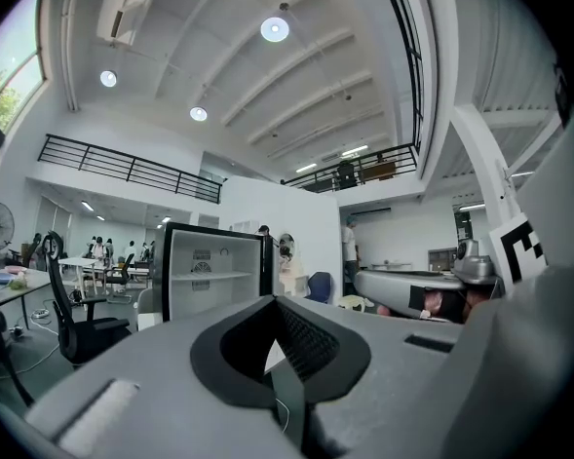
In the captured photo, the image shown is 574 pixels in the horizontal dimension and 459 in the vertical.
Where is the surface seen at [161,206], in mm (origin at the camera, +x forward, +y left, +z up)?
(3119, 3338, 610)

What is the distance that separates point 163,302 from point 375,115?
6.67 m

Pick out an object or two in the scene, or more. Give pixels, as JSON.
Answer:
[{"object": "fridge", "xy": [213, 270]}]

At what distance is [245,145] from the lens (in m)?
5.47

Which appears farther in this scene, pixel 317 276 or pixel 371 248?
pixel 371 248

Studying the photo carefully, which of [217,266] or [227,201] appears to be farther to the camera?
[227,201]

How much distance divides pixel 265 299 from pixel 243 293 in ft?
2.21

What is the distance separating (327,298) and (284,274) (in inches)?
34.36

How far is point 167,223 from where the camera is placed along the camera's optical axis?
0.36 m

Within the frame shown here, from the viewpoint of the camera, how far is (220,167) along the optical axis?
5010mm

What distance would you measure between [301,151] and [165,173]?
549.2 cm

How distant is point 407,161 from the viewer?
10.237 ft

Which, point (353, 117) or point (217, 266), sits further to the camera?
point (353, 117)

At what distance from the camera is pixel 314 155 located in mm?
6494

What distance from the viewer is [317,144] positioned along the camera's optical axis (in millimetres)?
5824

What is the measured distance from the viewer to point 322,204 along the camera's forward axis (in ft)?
8.31

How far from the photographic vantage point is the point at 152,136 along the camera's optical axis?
2.79 meters

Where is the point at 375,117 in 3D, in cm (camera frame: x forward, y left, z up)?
(410.4, -326.7, 398.5)
